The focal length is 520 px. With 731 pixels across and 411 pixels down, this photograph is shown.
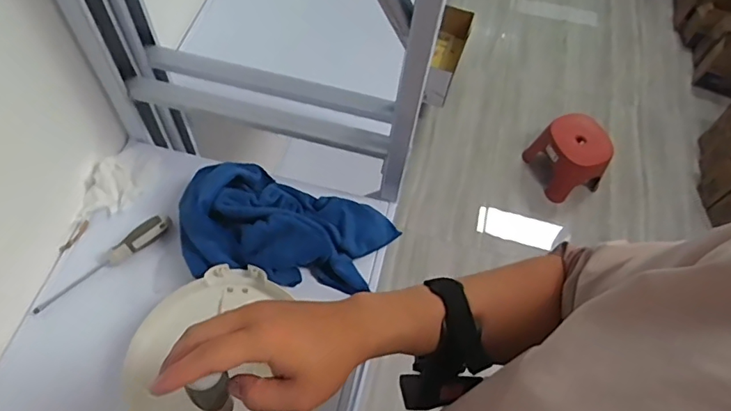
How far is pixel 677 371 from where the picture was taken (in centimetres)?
25.6

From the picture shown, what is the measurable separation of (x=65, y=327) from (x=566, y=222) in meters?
1.871

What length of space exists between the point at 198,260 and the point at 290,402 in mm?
314

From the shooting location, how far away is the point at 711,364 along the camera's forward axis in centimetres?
25.0

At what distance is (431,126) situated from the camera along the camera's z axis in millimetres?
2062

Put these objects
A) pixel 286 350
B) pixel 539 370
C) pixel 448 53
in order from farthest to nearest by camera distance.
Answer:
1. pixel 448 53
2. pixel 286 350
3. pixel 539 370

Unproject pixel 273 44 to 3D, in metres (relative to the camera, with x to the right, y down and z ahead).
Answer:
(-0.121, -0.213, 0.685)

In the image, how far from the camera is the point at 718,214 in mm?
1848

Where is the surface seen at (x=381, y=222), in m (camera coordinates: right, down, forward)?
(0.022, 0.023, 0.713)

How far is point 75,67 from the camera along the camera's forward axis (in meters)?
0.636

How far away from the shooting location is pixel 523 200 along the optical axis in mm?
2083

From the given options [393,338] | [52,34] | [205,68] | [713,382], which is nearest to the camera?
[713,382]

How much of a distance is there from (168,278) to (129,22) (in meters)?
0.324

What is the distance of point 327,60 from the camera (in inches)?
26.88

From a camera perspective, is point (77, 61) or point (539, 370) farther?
point (77, 61)

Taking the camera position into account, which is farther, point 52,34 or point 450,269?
point 450,269

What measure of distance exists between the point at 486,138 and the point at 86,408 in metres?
1.879

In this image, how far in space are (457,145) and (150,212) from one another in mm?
1597

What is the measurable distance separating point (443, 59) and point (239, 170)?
5.005 feet

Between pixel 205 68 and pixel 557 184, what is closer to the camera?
pixel 205 68

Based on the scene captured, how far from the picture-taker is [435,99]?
1920mm

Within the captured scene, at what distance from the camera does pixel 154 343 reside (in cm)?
58.1

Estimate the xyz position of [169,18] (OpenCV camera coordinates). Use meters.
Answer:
(-0.261, -0.249, 0.691)
